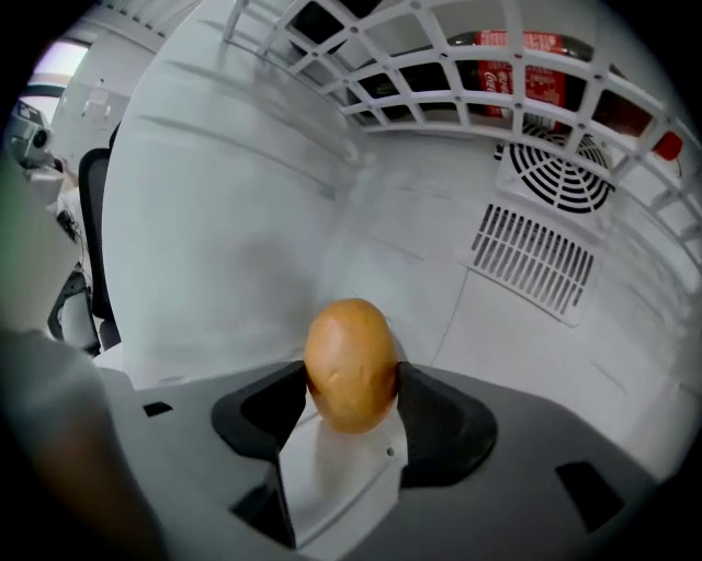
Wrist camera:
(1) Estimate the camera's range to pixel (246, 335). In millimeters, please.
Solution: approx. 143 mm
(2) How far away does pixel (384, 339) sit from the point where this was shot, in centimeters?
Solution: approx. 9.1 cm
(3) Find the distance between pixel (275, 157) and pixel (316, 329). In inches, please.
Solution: approx. 5.2 in
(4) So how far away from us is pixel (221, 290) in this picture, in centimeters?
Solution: approx. 12.3 cm
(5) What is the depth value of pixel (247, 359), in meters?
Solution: approx. 0.137 m
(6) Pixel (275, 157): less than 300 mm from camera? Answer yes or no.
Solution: yes
